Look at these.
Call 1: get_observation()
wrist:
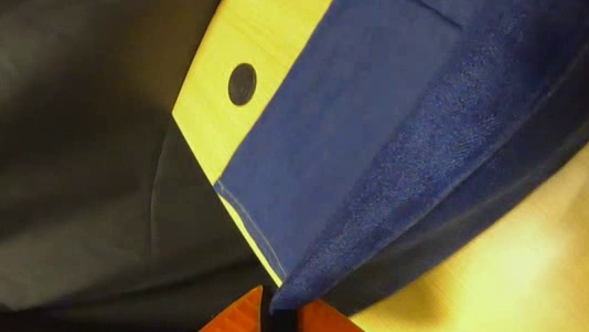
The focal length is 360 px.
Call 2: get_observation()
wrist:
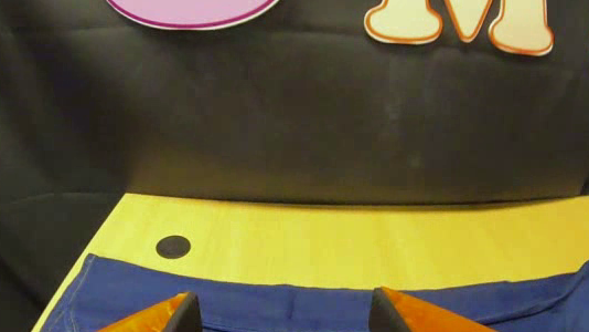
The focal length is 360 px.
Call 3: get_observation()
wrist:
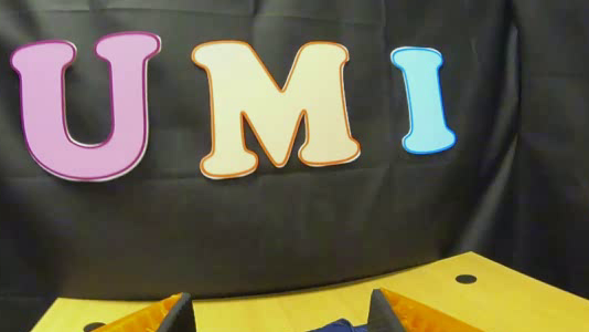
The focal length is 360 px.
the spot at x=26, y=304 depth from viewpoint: 0.58 m
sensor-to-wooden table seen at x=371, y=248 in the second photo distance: 0.43 m
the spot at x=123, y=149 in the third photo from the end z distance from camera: 0.52 m
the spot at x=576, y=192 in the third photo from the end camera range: 0.17 m
